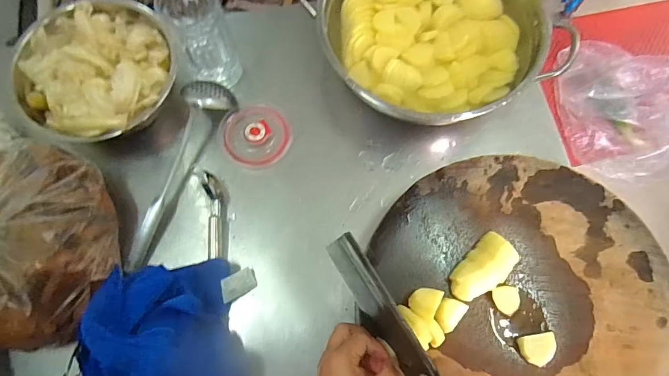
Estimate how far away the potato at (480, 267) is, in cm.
47.0
